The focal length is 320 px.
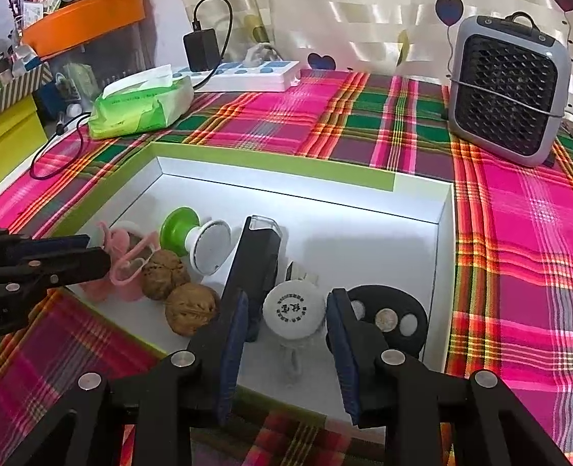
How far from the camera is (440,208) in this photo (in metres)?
0.19

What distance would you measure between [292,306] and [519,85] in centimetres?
27.1

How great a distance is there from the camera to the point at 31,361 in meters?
0.15

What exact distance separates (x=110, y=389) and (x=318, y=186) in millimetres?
181

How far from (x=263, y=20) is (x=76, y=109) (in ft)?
1.28

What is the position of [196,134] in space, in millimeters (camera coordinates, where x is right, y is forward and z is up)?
(-101, 332, 110)

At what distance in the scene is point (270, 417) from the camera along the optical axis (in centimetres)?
12.8

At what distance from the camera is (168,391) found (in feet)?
0.22

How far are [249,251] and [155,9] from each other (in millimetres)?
616

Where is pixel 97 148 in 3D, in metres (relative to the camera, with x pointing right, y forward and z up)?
(-0.247, 0.346, 0.107)

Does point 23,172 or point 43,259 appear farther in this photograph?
point 23,172

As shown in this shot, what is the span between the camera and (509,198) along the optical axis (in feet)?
0.71

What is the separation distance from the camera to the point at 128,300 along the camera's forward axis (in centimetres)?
17.5

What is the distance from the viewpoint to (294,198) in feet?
0.76

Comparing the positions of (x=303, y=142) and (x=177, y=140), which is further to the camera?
(x=177, y=140)

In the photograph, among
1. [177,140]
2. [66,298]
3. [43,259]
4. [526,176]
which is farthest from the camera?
[177,140]

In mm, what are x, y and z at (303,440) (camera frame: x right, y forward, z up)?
(8, 119, -93)

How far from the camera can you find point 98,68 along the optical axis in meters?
0.46

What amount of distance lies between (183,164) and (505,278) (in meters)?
0.26

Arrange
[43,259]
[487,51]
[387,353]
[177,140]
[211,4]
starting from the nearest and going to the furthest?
1. [387,353]
2. [43,259]
3. [487,51]
4. [177,140]
5. [211,4]

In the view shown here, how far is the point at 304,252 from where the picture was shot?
19.7 centimetres

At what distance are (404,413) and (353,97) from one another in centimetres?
38.7

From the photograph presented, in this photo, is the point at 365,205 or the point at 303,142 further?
the point at 303,142
